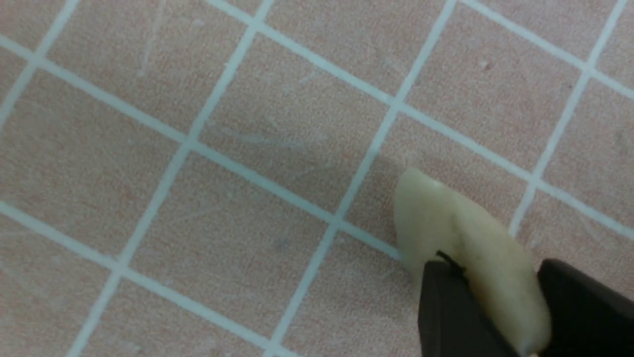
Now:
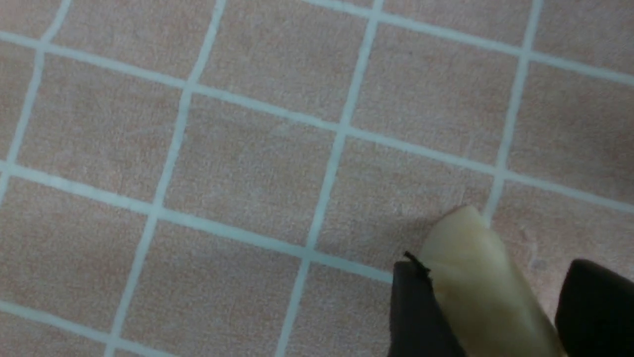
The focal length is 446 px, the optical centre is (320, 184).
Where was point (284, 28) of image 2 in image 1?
out of view
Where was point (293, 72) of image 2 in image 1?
out of view
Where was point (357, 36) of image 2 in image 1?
out of view
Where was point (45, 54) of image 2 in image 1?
out of view
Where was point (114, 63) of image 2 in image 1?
out of view
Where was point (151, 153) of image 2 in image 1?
out of view
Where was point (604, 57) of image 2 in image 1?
out of view
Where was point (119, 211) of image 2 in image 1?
out of view
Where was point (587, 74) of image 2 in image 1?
out of view
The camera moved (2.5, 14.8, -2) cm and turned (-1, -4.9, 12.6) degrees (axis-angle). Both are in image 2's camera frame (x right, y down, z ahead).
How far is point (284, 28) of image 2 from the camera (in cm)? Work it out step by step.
In image 1: out of view, so can't triangulate
Estimated depth ≈ 14.2 cm
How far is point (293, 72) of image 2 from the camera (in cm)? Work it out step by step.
In image 1: out of view, so can't triangulate
Estimated depth ≈ 14.0 cm
